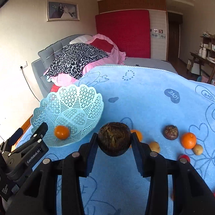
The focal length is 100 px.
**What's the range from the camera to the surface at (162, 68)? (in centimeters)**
Somewhere near 164.1 centimeters.

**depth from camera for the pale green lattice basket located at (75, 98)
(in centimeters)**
32.8 centimeters.

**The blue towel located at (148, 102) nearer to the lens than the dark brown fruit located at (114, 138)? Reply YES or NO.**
NO

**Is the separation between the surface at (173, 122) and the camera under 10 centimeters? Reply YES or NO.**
NO

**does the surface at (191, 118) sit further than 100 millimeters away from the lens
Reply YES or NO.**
YES

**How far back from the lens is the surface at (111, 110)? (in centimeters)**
Depth: 29.5 centimeters.

